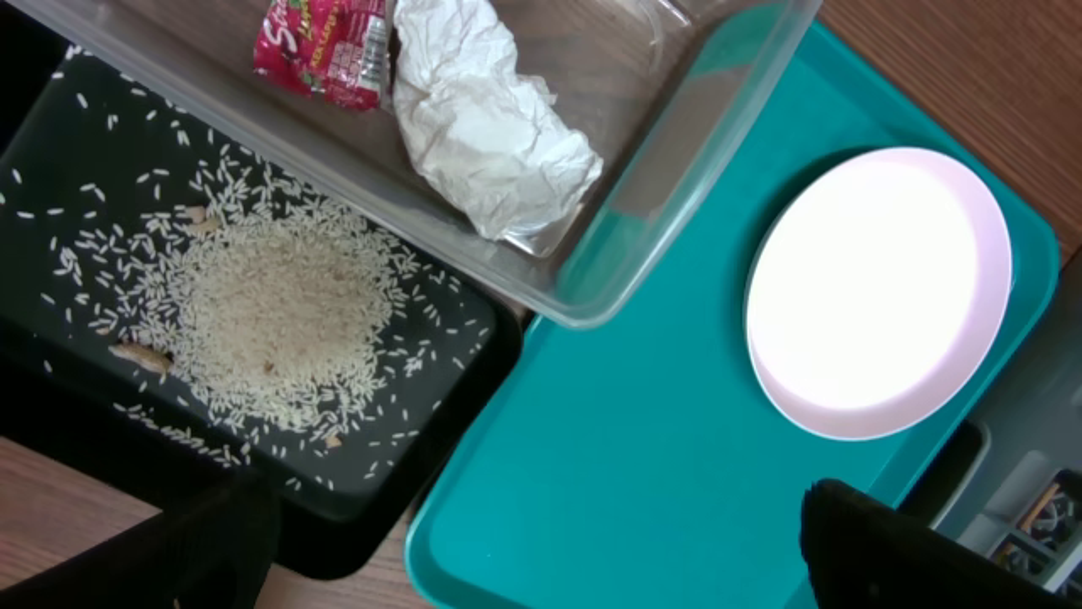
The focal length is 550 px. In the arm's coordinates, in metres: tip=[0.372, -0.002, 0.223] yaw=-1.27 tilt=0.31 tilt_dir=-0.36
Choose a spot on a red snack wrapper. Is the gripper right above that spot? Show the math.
Red snack wrapper: pixel (322, 43)
Where the gripper would land: (465, 281)
Gap right in the picture ≈ -0.067 m
Gap up in the picture ≈ 0.118 m
Picture right, in the arm's axes = (cos(yaw), sin(yaw)) = (cos(-1.27), sin(-1.27)) = (0.296, -0.955)
Picture up, in the arm's axes = (-sin(yaw), cos(yaw)) = (0.955, 0.296)
Move = gap right · picture right + gap up · picture up = -0.067 · (0.296, -0.955) + 0.118 · (0.955, 0.296) = (0.093, 0.099) m
Goal = tip + move = (0.372, -0.002) + (0.093, 0.099) = (0.465, 0.097) m
Distance to move = √(0.093² + 0.099²) = 0.136 m
Lined up (within 0.02 m)? 0.136 ≥ 0.02, so no
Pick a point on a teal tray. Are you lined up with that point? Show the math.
Teal tray: pixel (614, 499)
Where the gripper would land: (465, 281)
Gap right in the picture ≈ 0.095 m
Gap up in the picture ≈ -0.150 m
Picture right, in the arm's axes = (cos(yaw), sin(yaw)) = (cos(-1.27), sin(-1.27)) = (0.296, -0.955)
Picture up, in the arm's axes = (-sin(yaw), cos(yaw)) = (0.955, 0.296)
Move = gap right · picture right + gap up · picture up = 0.095 · (0.296, -0.955) + (-0.150) · (0.955, 0.296) = (-0.115, -0.135) m
Goal = tip + move = (0.372, -0.002) + (-0.115, -0.135) = (0.257, -0.137) m
Distance to move = √((-0.115)² + (-0.135)²) = 0.177 m
Lined up (within 0.02 m)? 0.177 ≥ 0.02, so no
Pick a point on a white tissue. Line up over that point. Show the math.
White tissue: pixel (513, 166)
Where the gripper would land: (465, 281)
Gap right in the picture ≈ 0.020 m
Gap up in the picture ≈ 0.062 m
Picture right, in the arm's axes = (cos(yaw), sin(yaw)) = (cos(-1.27), sin(-1.27)) = (0.296, -0.955)
Picture up, in the arm's axes = (-sin(yaw), cos(yaw)) = (0.955, 0.296)
Move = gap right · picture right + gap up · picture up = 0.020 · (0.296, -0.955) + 0.062 · (0.955, 0.296) = (0.065, -0.001) m
Goal = tip + move = (0.372, -0.002) + (0.065, -0.001) = (0.437, -0.003) m
Distance to move = √(0.065² + (-0.001)²) = 0.065 m
Lined up before moving (within 0.02 m)? 0.065 ≥ 0.02, so no
